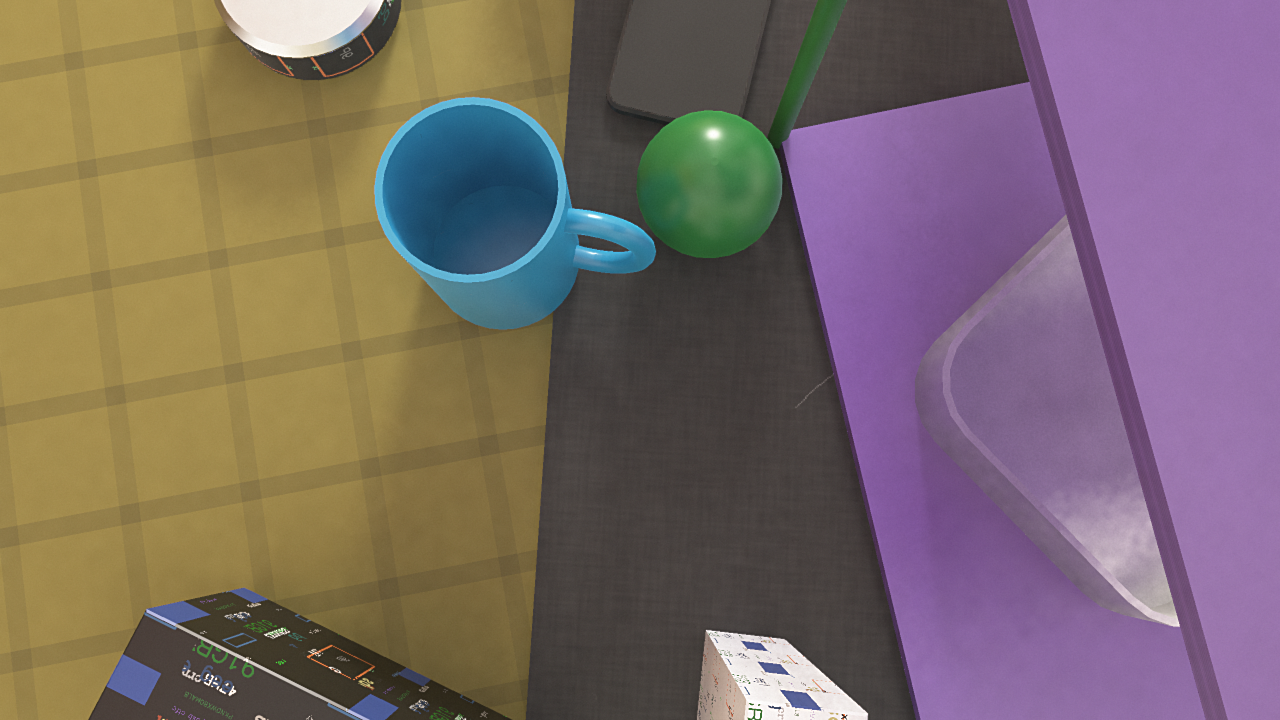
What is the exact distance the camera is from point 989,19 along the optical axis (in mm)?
521

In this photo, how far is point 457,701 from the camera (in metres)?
0.458

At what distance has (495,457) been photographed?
1.610 ft

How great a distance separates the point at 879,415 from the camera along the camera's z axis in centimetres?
48.4

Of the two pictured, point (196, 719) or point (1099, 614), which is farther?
point (1099, 614)

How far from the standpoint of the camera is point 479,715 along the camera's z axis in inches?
17.81

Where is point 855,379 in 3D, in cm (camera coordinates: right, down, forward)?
(10.2, 0.9, 48.6)

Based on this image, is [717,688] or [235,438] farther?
[235,438]

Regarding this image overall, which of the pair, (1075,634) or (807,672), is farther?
(1075,634)

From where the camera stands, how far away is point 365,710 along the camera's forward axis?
15.18 inches

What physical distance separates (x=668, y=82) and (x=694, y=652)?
273mm

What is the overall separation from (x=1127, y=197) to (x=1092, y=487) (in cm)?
29.3

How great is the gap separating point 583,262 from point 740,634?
0.186m

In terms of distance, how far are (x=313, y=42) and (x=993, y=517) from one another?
0.386 m

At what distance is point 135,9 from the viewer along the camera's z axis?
1.707 ft

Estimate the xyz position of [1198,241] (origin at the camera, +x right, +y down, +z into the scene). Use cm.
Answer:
(11.9, -2.5, 21.9)

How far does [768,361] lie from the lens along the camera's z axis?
49.6 centimetres

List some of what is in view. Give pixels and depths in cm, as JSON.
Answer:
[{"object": "mug", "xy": [492, 212], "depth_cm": 50.1}]
